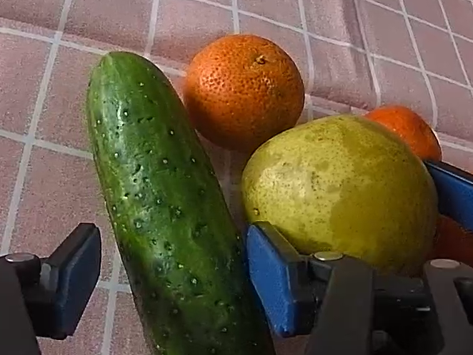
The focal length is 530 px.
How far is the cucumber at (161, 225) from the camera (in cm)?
15.5
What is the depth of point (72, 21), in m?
0.23
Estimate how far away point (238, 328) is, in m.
0.13
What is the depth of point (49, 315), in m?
0.10
